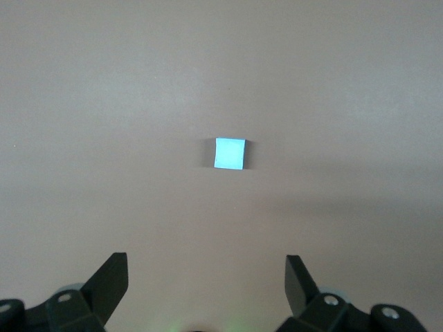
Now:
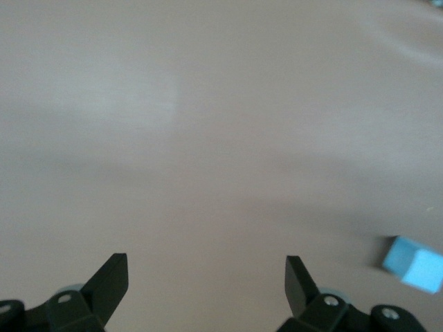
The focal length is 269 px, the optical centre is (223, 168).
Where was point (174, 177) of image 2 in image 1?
[263, 125]
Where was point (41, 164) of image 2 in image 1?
[151, 131]
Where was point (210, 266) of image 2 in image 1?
[300, 196]
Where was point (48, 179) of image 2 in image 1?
[158, 143]
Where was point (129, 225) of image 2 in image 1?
[229, 171]
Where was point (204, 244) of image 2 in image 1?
[293, 178]
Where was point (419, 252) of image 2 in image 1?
out of view
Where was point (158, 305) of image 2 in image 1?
[259, 236]
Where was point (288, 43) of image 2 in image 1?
[346, 0]
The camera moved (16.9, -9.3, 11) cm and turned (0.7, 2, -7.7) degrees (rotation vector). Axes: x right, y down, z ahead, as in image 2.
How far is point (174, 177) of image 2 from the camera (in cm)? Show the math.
In image 1: (263, 125)
Lens distortion: small
Without the rotation = (263, 125) rotated by (-0.7, -2, 7.7) degrees = (259, 134)
Disparity in x = 259 - 174 = 85 px
Pixels from centre = 259 - 223 = 36 px
Depth = (focal length · move right - pixels from centre · move ahead) / disparity = (269 · 16.9 - 36 · 11) / 85 = (4546.1 - 396) / 85 = 4150.1 / 85 = 48.8 cm
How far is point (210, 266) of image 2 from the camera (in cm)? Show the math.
In image 1: (300, 196)
Lens distortion: small
Without the rotation = (300, 196) rotated by (-0.7, -2, 7.7) degrees = (285, 208)
Disparity in x = 285 - 210 = 75 px
Pixels from centre = 285 - 223 = 62 px
Depth = (focal length · move right - pixels from centre · move ahead) / disparity = (269 · 16.9 - 62 · 11) / 75 = (4546.1 - 682) / 75 = 3864.1 / 75 = 51.5 cm
